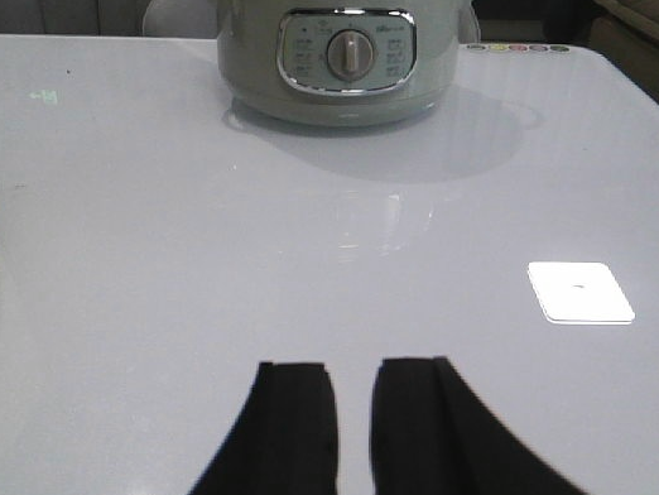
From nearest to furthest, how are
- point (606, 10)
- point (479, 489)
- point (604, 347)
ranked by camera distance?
point (479, 489) → point (604, 347) → point (606, 10)

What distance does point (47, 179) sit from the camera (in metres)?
0.517

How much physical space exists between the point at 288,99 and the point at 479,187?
0.188 metres

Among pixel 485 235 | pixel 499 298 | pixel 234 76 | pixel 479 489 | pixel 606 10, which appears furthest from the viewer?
pixel 606 10

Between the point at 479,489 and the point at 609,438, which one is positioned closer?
the point at 479,489

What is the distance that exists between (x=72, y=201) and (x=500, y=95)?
46.1 centimetres

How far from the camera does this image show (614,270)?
428 mm

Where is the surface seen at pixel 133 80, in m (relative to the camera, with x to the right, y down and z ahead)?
(-0.219, -0.187, 0.700)

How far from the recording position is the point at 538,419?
12.67 inches

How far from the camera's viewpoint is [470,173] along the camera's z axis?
21.23 inches

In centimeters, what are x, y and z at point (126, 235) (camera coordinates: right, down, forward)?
(-14.5, -0.9, 45.2)

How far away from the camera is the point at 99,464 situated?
298 millimetres

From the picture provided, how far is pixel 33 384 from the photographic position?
337mm

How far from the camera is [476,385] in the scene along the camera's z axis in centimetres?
33.9

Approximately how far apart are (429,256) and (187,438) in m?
0.208

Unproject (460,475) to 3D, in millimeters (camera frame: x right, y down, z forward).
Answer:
(18, 31, 86)

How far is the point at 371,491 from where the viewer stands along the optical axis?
28.6 centimetres

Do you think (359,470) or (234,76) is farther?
(234,76)

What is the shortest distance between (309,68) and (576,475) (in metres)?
0.379

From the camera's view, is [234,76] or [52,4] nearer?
[234,76]

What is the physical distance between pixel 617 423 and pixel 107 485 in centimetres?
25.2

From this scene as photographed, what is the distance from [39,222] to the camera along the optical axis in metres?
0.464

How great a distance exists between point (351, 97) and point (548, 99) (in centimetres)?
26.5
